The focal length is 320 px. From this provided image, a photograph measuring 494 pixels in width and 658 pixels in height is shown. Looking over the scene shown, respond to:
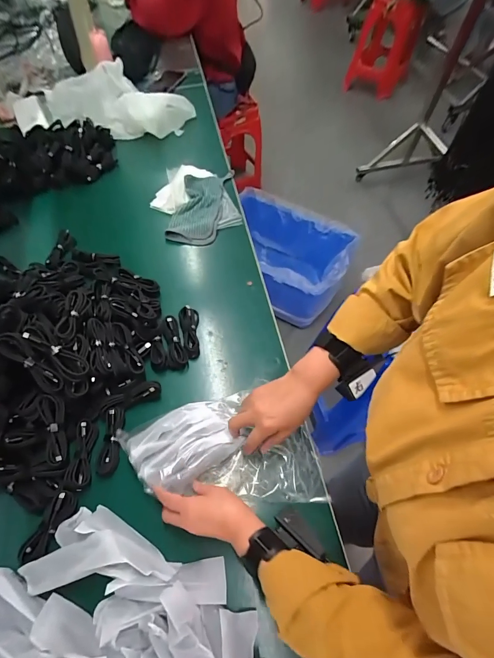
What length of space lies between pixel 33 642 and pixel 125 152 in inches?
43.00

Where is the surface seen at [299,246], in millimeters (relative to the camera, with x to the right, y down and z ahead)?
(237, -375, 1734)

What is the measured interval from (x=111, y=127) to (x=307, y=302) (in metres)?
0.93

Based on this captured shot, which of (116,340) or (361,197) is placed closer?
(116,340)

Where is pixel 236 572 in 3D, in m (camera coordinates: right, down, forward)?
(-0.014, 0.348, 0.408)

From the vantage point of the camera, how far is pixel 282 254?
70.48 inches

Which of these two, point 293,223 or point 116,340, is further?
point 293,223

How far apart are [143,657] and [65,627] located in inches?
4.76

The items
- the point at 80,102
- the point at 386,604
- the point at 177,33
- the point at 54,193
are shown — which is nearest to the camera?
the point at 386,604

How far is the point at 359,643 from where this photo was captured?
22.9 cm

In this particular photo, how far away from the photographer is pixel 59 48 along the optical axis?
4.354 ft

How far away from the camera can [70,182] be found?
0.86 meters

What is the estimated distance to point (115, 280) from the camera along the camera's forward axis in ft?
2.19

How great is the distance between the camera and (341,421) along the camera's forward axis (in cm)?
108.5

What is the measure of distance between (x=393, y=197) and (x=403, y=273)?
2.05m

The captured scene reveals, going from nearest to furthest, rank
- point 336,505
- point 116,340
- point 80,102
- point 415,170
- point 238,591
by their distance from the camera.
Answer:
point 238,591 < point 116,340 < point 336,505 < point 80,102 < point 415,170

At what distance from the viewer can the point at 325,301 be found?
1.50 metres

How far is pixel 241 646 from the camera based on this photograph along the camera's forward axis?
1.120 feet

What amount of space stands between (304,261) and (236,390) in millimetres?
1290

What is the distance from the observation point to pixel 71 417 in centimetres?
48.9

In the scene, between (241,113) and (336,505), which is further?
(241,113)

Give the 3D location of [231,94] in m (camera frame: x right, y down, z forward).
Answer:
(-0.092, -0.994, 1.637)

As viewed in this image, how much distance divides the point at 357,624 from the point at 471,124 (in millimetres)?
1999
